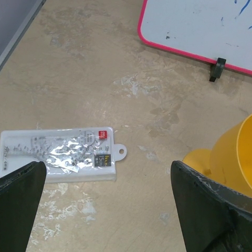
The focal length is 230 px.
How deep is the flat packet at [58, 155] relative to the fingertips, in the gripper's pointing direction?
12 centimetres.
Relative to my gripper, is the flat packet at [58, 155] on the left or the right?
Left.
